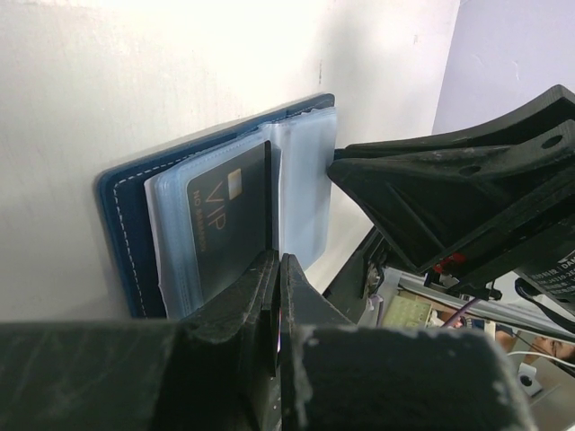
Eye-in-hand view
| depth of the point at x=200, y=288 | 13.5 centimeters. |
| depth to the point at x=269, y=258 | 13.0 centimeters. |
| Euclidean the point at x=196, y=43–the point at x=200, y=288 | 8.8 centimeters. |
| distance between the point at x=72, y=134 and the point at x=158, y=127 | 2.8 centimeters. |
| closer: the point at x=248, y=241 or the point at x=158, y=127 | The point at x=158, y=127. |
